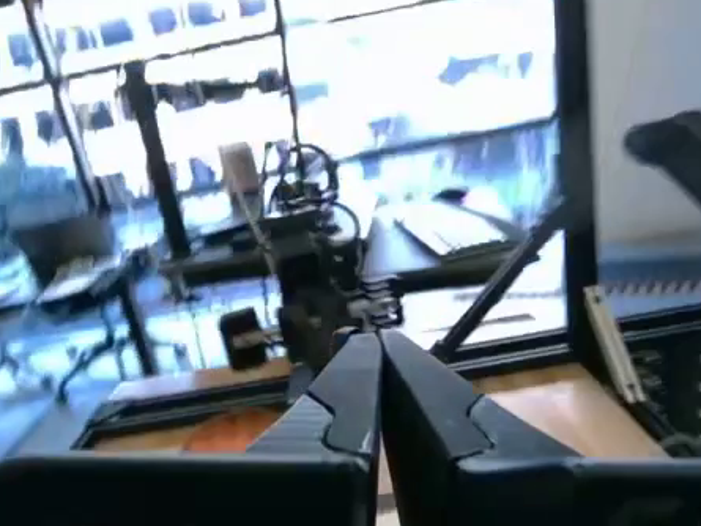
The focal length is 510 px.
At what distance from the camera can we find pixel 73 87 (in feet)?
8.928

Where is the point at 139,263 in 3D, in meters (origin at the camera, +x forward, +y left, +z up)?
(1.974, 0.835, -0.003)

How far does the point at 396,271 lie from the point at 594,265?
1.300 feet

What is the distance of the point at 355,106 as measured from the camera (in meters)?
2.923

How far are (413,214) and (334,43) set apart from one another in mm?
1898

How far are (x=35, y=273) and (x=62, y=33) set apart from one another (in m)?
1.514

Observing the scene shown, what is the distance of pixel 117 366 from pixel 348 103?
1.893 meters

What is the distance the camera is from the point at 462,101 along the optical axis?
9.684 ft

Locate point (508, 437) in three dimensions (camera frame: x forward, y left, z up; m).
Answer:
(0.063, -0.019, -0.021)

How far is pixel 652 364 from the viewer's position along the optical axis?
2.439 ft

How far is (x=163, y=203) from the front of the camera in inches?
41.07

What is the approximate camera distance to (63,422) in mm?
2123

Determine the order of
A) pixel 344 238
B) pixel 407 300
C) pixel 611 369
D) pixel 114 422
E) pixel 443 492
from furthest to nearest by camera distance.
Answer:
pixel 407 300 > pixel 114 422 > pixel 611 369 > pixel 344 238 > pixel 443 492

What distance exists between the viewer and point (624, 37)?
2.765 metres

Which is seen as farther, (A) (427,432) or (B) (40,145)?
(B) (40,145)

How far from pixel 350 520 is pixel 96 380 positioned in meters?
2.718

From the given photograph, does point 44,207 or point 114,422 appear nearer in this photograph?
point 114,422

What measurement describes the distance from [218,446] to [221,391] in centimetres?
11.7

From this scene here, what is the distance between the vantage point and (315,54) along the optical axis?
2841 mm

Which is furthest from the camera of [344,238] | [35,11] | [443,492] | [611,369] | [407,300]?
[35,11]

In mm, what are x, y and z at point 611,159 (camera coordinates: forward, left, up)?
(2945, -1473, 583)

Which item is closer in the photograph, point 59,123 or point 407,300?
point 407,300

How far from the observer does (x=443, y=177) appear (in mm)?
3048
